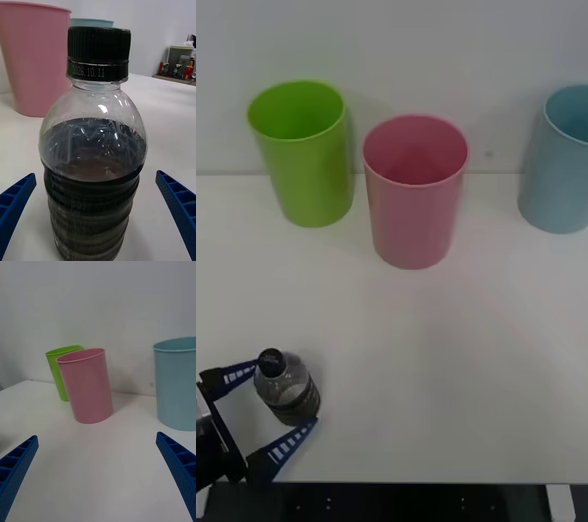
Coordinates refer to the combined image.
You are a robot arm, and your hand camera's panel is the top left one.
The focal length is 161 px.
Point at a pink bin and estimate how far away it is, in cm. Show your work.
Pixel: (34, 57)
Edge pixels: (34, 116), (35, 3)
Size in pixels = sqrt((35 - 34)**2 + (116 - 3)**2) = 113 px
Actual size ~ 22.8 cm
Depth = focal length * actual size / size in pixels = 161 * 22.8 / 113 = 32.5 cm
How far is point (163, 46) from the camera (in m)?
1.400
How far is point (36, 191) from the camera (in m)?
0.212
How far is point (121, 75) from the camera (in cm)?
7.8
